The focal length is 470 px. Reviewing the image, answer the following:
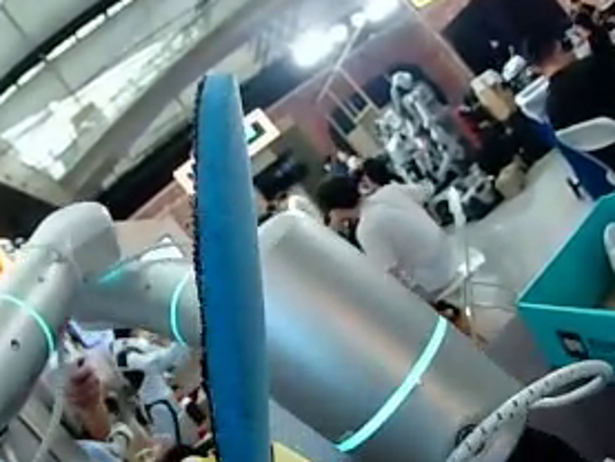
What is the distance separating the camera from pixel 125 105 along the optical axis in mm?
6327

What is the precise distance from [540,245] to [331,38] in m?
4.669

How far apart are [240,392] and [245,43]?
6944 millimetres

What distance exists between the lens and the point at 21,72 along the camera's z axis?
494.9 centimetres

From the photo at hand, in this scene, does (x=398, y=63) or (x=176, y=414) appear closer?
(x=176, y=414)

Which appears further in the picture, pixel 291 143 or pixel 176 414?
pixel 291 143

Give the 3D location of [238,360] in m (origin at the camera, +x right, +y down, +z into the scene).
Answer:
(-0.011, 0.021, 0.074)

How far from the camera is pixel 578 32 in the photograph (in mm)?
3430

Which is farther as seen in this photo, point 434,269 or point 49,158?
point 49,158

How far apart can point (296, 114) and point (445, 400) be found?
22.607ft

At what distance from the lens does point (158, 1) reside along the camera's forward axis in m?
5.889

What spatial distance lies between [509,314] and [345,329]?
2611 mm

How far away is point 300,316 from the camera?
231mm

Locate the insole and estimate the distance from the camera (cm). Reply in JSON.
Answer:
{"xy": [229, 398], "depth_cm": 7.5}

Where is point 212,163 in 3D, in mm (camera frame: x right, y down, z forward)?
(-16, -11, 76)

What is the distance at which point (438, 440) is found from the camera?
0.214 meters

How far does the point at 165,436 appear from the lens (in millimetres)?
2939

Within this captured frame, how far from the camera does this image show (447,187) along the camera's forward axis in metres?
4.838
